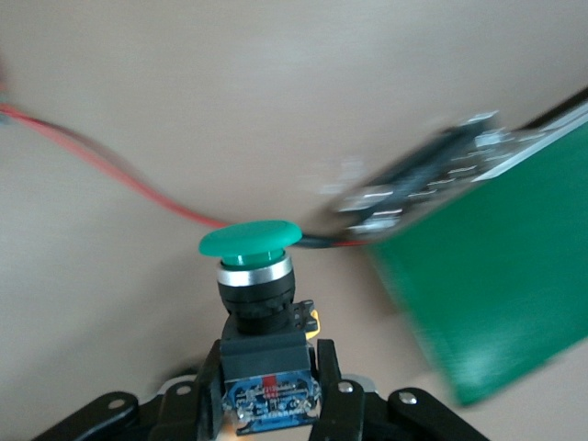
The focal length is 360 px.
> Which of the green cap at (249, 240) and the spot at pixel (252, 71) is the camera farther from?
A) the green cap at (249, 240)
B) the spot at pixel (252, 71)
B
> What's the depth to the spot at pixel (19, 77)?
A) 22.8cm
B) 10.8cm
A
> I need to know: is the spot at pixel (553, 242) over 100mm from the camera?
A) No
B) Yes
B
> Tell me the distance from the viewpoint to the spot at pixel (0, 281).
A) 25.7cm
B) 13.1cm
A
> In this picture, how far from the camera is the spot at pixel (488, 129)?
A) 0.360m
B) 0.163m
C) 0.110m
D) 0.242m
D
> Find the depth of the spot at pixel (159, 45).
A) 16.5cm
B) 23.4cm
B
